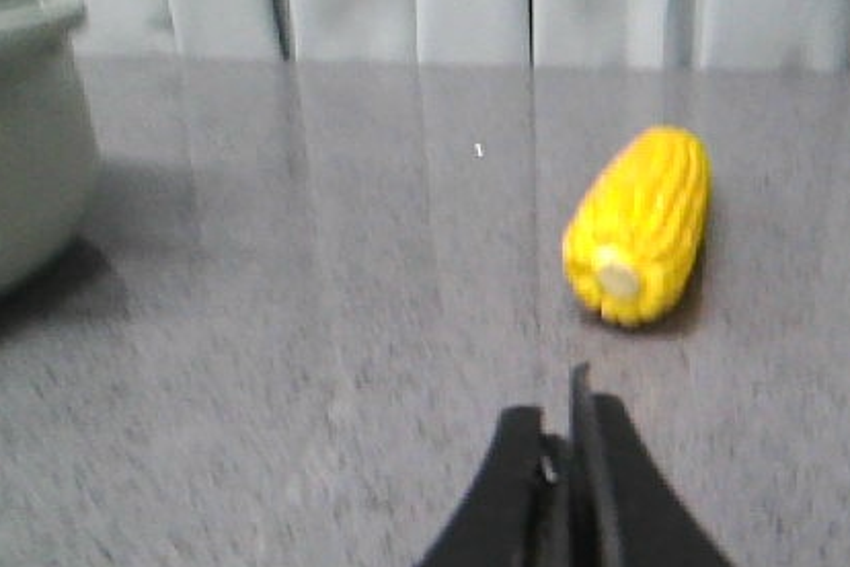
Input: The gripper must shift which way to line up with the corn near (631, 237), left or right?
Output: right
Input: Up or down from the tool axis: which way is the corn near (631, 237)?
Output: down
